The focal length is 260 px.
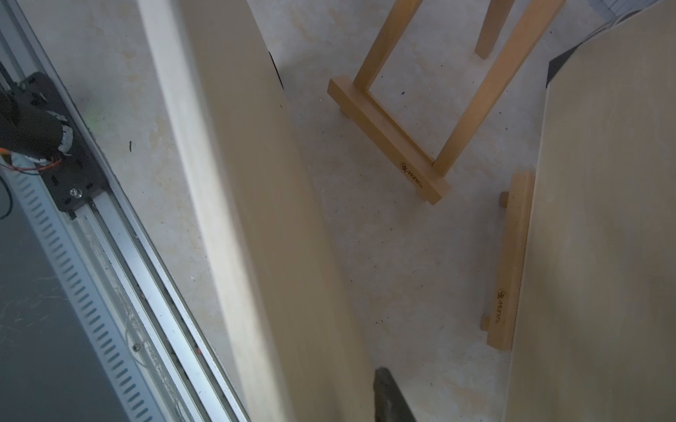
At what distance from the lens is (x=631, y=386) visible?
183 millimetres

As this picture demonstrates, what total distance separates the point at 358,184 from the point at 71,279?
41.2 cm

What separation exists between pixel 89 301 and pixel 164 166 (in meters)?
0.20

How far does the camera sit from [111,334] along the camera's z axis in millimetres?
345

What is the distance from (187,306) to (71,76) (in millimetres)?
370

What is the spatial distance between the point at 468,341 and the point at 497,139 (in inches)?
10.00

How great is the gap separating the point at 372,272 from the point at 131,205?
0.35 m

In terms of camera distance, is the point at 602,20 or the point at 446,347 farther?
the point at 602,20

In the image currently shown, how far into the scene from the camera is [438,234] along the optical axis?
1.130 ft

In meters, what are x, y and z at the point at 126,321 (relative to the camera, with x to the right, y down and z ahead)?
(-0.282, 0.138, 0.346)

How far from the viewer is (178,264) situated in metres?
0.36

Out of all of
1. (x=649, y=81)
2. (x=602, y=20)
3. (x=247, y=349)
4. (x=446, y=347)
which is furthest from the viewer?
(x=602, y=20)

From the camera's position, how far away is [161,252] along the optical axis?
0.36 m

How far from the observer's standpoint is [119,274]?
357mm

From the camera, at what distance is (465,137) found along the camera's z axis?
0.890ft

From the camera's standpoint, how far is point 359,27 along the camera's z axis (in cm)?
39.8

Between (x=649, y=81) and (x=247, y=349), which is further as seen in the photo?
(x=649, y=81)

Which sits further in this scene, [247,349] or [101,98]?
[101,98]

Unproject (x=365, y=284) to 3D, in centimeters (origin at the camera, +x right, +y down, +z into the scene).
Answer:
(3.6, 9.2, 33.9)

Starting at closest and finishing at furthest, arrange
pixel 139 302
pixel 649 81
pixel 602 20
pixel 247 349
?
1. pixel 247 349
2. pixel 649 81
3. pixel 139 302
4. pixel 602 20

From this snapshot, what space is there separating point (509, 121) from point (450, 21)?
0.531ft

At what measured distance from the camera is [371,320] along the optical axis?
13.04 inches

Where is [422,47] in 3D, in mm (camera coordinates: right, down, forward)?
(123, -219, 388)
